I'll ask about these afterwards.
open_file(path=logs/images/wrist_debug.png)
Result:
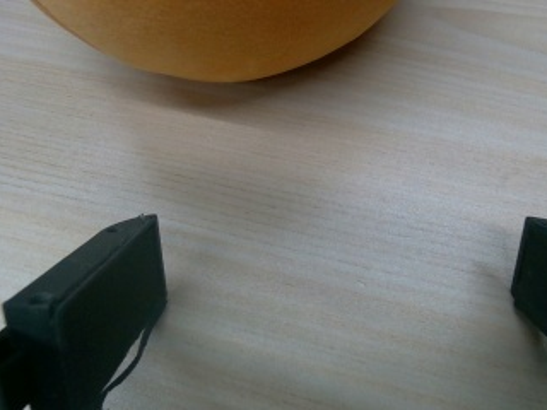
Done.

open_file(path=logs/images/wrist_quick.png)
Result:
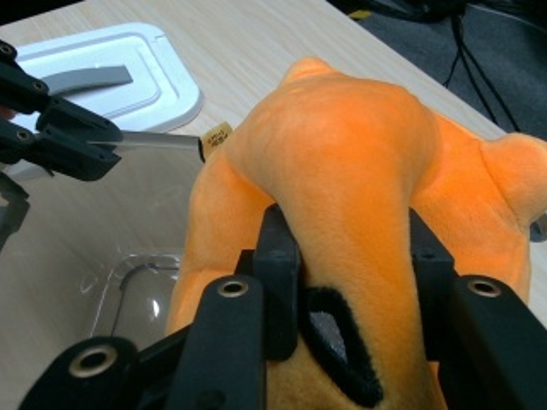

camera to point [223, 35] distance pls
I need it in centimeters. about 46.7 centimeters
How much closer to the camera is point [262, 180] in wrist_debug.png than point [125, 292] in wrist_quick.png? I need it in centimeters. 18.3 centimeters
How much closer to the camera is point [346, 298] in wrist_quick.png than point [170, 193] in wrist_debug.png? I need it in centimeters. 4.5 centimeters
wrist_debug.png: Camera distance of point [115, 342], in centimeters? about 6.9 centimeters
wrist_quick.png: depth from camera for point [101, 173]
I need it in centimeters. about 22.0 centimeters
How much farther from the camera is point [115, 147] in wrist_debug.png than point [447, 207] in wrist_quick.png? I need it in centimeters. 2.8 centimeters
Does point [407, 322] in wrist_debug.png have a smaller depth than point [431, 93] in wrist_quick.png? yes
